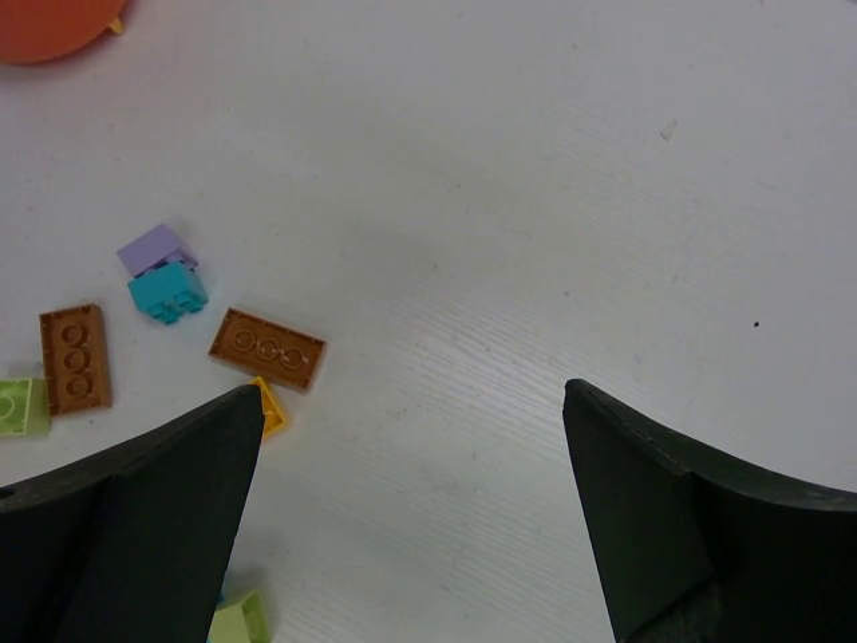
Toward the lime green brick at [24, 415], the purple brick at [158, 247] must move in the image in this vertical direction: down.
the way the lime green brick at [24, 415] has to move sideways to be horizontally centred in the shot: right.
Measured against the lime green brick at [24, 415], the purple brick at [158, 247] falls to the right in the image.
